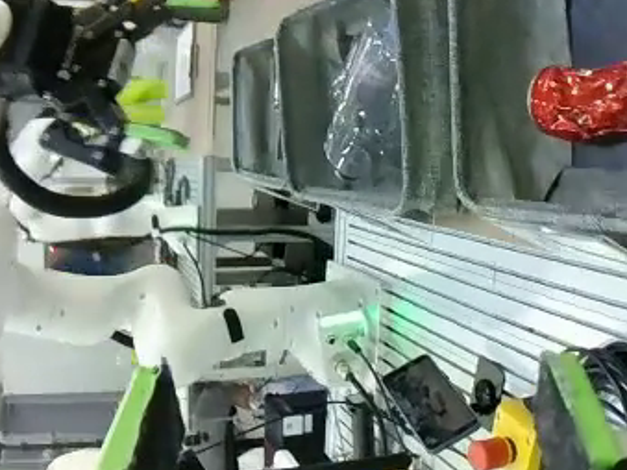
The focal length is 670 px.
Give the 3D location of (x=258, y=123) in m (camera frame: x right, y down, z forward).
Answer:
(-0.095, -0.189, 1.125)

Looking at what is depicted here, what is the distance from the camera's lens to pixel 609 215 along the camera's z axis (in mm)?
348

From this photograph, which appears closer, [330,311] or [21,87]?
[21,87]

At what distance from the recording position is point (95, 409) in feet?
17.664

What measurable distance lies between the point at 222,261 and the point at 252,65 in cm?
150.0

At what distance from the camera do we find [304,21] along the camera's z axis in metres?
0.783

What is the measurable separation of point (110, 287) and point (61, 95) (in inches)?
23.63

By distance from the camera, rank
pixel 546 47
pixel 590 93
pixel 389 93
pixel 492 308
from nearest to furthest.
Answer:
pixel 590 93, pixel 546 47, pixel 389 93, pixel 492 308

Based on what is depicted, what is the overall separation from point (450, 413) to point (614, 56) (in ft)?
1.574

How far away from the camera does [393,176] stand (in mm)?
741

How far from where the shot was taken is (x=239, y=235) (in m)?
2.440

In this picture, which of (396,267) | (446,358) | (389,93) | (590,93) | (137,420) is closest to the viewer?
(137,420)

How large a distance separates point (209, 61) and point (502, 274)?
209.1cm

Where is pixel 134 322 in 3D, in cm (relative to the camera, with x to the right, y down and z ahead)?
(-28.0, 13.8, 102.0)

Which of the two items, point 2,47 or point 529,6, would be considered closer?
point 2,47

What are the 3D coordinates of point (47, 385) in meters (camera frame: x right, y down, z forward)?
(-2.253, 1.289, 5.300)

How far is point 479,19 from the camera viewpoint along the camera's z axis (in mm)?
481

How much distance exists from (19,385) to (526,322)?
5.374m

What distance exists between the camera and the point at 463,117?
18.89 inches

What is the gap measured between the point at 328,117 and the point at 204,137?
73.85 inches

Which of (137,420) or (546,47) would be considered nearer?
(137,420)

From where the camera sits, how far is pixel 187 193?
8.665 ft

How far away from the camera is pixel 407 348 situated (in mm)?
1019
